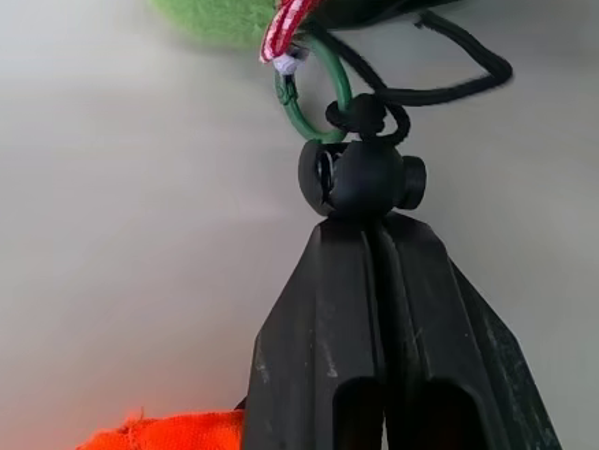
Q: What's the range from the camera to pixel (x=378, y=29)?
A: 11.6 cm
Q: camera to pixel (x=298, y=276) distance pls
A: 8.0 cm
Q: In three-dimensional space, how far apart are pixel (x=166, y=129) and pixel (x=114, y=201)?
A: 1.8 cm
